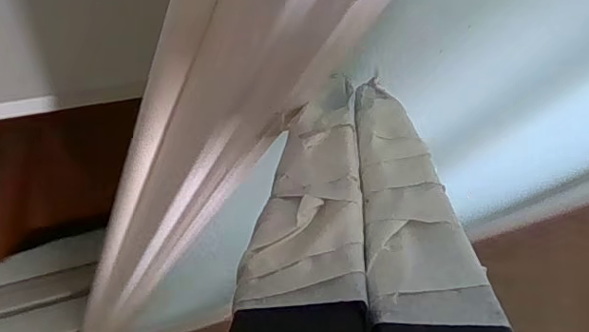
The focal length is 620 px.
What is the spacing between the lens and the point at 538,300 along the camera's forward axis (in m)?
1.018

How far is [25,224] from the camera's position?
2.340 ft

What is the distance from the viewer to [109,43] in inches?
12.77

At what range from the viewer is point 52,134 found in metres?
0.664

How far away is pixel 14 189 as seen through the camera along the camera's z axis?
72.4 cm

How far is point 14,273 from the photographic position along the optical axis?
2.311 ft

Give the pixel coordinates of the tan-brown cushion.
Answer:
(47,183)
